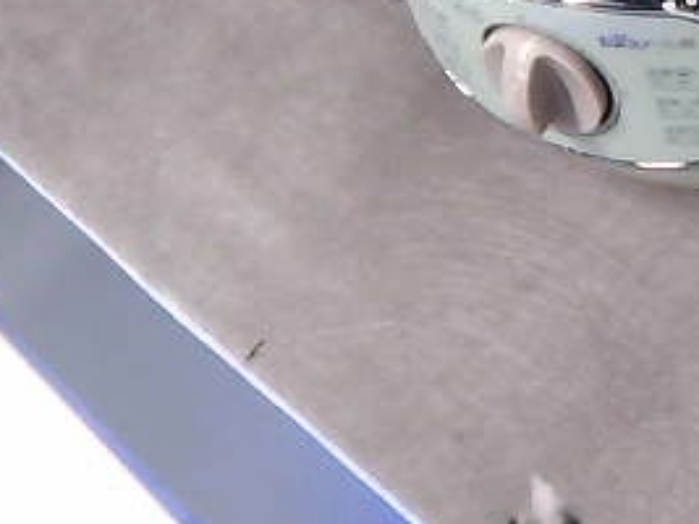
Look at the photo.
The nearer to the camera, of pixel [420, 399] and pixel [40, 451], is pixel [420, 399].
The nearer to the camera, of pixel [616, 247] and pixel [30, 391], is pixel [616, 247].
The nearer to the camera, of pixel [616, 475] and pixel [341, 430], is pixel [616, 475].
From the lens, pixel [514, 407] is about 0.378 meters away.
